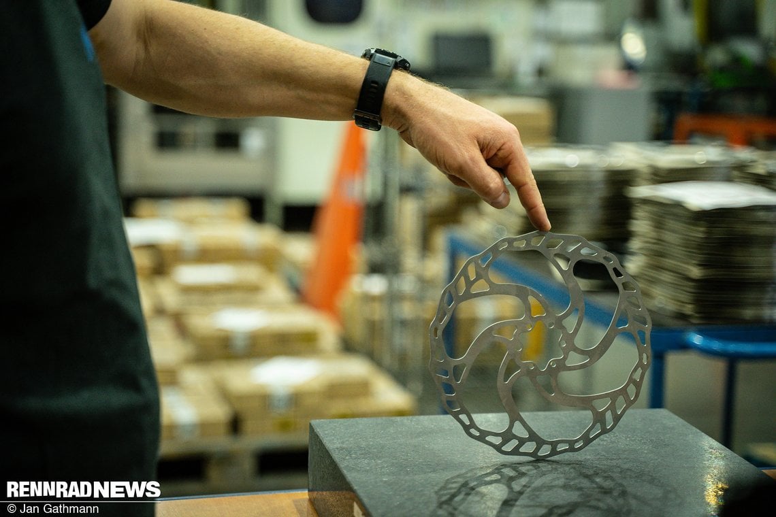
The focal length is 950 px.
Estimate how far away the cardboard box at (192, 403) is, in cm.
304.3
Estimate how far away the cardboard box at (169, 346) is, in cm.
342.8
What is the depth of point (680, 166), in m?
2.58
